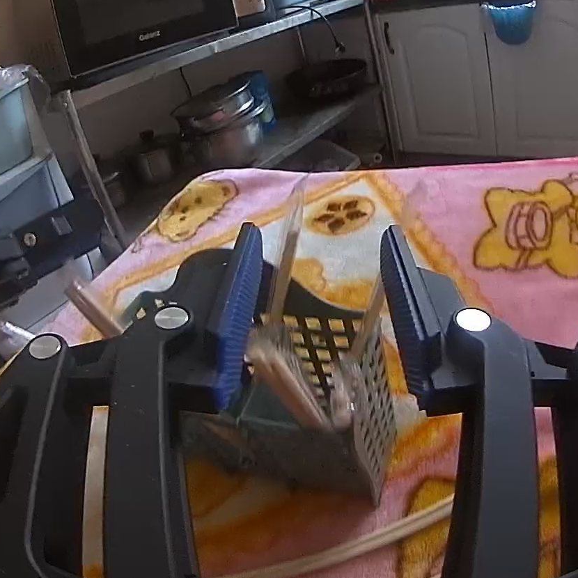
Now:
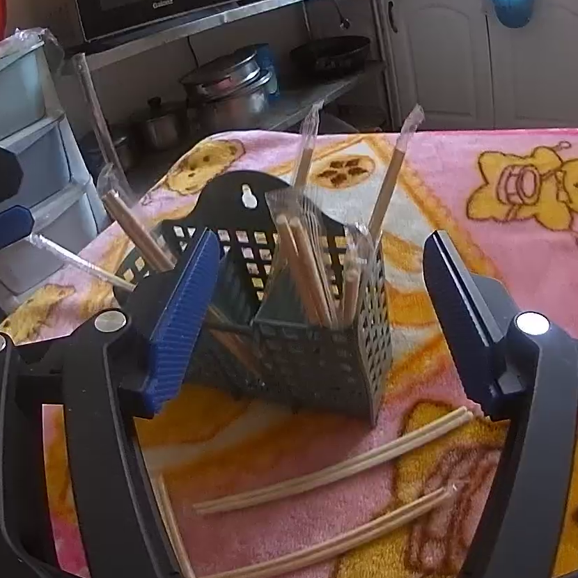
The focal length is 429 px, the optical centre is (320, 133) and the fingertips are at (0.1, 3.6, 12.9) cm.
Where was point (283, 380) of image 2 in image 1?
[277, 465]
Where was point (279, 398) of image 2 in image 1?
[274, 477]
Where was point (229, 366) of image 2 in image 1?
[218, 446]
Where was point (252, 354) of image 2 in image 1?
[241, 441]
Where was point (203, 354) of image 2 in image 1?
[192, 435]
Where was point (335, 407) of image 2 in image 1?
[334, 485]
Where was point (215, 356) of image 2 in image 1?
[203, 438]
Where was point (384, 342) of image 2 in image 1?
[383, 413]
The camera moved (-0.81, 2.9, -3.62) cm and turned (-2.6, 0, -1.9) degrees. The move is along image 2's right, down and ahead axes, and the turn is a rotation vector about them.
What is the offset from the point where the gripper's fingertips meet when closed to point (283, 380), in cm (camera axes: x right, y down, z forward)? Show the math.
Match in image 1: (277, 465)
Lens distortion: too large to triangulate
Depth by eye ≈ 24.5 cm
Right of the camera ≈ -2.4 cm
Down from the camera ≈ 16.1 cm
From the fingertips = (right, down, depth) − fingertips = (-2.4, 16.1, 24.5) − (0.1, 3.6, 12.9) = (-2.5, 12.5, 11.6) cm
Is that point where the fingertips would close? no
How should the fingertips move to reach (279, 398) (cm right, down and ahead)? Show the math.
Match in image 1: (274, 477)
Lens distortion: too large to triangulate
Depth by eye ≈ 26.4 cm
Right of the camera ≈ -2.9 cm
Down from the camera ≈ 19.1 cm
From the fingertips = (right, down, depth) − fingertips = (-2.9, 19.1, 26.4) − (0.1, 3.6, 12.9) = (-3.0, 15.5, 13.5) cm
Is that point where the fingertips would close? no
